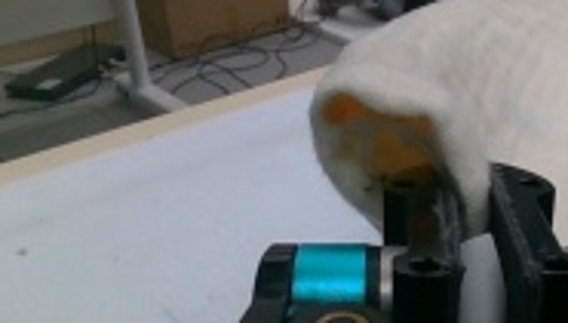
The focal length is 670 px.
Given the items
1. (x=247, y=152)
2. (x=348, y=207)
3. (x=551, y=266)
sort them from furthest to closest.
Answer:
1. (x=247, y=152)
2. (x=348, y=207)
3. (x=551, y=266)

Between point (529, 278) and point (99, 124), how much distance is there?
207.6 cm

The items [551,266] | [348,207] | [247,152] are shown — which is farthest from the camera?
[247,152]

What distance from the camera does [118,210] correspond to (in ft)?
1.482

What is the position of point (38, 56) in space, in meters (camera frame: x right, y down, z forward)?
(-0.836, -0.360, 2.490)

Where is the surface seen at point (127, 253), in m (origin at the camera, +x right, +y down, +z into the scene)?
(-0.089, 0.054, 0.407)

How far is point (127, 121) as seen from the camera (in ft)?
6.840

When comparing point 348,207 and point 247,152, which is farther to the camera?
point 247,152

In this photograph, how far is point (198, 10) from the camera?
245.4 cm

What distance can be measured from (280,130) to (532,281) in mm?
463

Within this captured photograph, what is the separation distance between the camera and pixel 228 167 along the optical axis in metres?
0.489

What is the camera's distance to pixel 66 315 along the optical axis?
365mm

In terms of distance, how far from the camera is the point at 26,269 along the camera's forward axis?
15.94 inches

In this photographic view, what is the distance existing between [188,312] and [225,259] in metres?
0.046

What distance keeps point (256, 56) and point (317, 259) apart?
7.951 ft

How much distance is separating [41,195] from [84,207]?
3.8 cm

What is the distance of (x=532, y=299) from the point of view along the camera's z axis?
74 mm

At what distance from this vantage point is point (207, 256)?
1.302ft

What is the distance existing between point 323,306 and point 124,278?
0.330 meters

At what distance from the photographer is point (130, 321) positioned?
0.354 metres

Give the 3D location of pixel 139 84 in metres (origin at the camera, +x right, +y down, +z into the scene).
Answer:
(-0.420, -0.227, 2.095)

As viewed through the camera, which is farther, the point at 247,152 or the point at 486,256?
the point at 247,152
